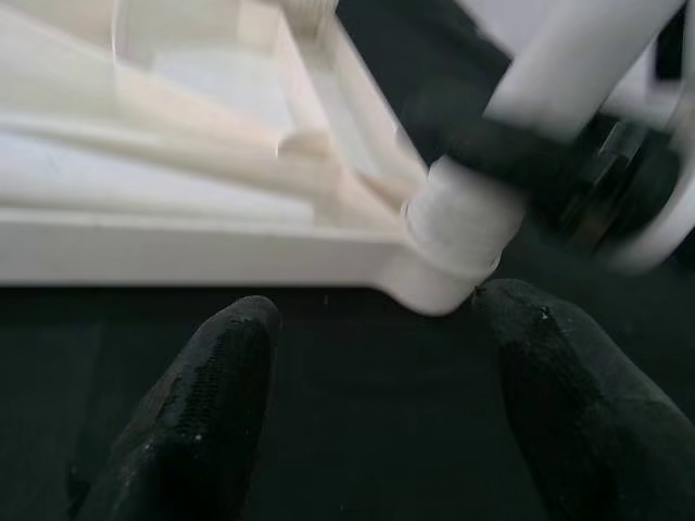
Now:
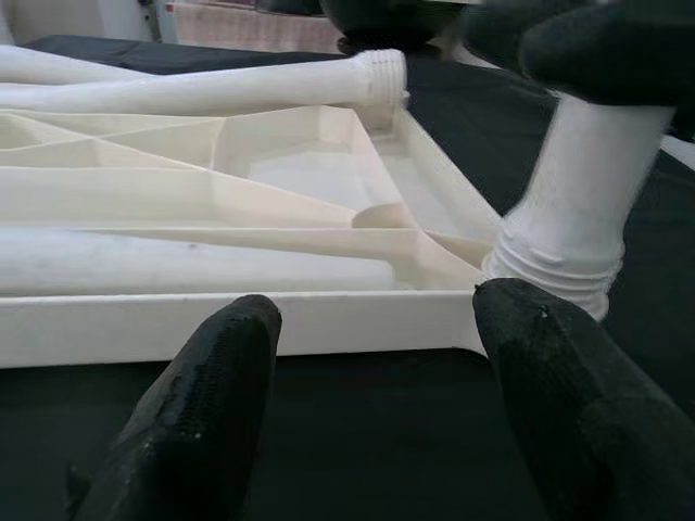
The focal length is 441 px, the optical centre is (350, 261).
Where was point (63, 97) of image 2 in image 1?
out of view
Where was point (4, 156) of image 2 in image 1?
out of view
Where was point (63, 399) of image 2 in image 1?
out of view
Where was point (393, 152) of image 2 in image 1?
[318, 65]
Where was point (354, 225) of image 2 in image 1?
[280, 154]
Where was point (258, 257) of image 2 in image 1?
[177, 178]
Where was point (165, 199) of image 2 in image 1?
[53, 85]
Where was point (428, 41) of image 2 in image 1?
out of view
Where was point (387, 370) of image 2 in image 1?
[303, 303]
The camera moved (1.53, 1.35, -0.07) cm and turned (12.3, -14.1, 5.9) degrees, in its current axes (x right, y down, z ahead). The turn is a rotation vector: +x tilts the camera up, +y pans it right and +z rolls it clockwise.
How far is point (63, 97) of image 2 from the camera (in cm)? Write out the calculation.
Match in image 1: out of view, so can't triangulate
Estimated depth ≈ 35.1 cm
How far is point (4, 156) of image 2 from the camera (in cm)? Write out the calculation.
Match in image 1: out of view, so can't triangulate
Estimated depth ≈ 26.7 cm
